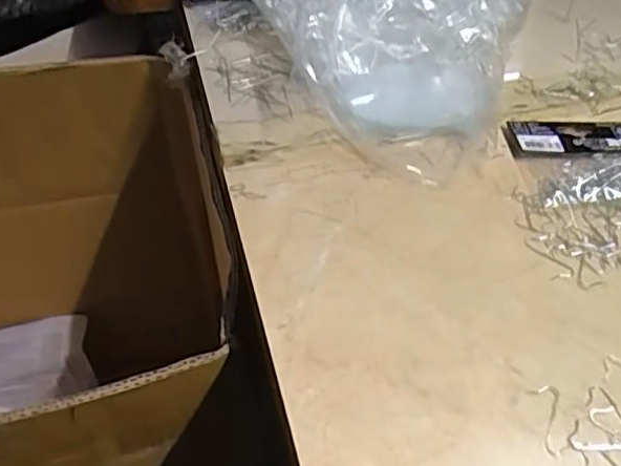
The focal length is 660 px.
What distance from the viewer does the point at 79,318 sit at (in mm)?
797

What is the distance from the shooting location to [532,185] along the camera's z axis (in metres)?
0.44

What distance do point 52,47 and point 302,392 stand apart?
56.2 centimetres

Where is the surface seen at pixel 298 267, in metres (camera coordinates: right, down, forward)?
(-0.007, 0.020, 0.388)

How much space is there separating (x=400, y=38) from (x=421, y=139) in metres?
0.10

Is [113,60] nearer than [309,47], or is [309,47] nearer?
[309,47]

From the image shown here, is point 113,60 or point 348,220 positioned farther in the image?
point 113,60

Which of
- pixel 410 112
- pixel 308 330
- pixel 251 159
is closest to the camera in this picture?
pixel 308 330

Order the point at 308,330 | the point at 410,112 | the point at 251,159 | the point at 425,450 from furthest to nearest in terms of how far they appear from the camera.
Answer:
the point at 410,112 → the point at 251,159 → the point at 308,330 → the point at 425,450

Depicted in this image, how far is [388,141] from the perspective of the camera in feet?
1.56

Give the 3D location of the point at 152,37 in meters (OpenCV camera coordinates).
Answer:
(-0.160, -0.199, 0.664)

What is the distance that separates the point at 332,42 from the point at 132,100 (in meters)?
0.22

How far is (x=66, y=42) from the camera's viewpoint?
71.5 cm

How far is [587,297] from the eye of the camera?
1.220ft

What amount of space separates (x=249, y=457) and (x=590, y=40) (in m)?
0.45

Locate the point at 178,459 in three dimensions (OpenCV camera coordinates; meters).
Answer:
(-0.101, 0.174, 0.504)

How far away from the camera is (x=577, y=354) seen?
342 mm

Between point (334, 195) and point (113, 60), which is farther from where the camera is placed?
point (113, 60)

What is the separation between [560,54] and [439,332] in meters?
0.33

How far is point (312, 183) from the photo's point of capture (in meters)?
0.45

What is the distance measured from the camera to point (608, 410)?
12.56 inches

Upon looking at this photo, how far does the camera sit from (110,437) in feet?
1.32

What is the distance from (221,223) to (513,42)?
0.29m
